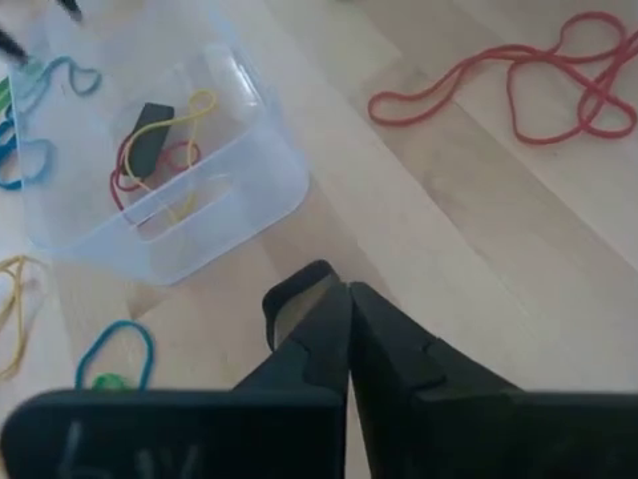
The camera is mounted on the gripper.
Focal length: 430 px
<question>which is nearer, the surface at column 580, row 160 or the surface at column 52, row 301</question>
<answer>The surface at column 580, row 160.</answer>
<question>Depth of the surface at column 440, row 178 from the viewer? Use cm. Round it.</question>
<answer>24 cm.</answer>
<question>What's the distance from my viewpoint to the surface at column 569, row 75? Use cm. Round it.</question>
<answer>24 cm.</answer>
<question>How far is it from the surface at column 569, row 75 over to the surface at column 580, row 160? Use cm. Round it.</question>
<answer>6 cm.</answer>
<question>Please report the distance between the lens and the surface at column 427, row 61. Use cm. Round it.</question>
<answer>27 cm.</answer>
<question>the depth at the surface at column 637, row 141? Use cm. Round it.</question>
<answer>22 cm.</answer>
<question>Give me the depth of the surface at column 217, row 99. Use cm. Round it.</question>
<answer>32 cm.</answer>
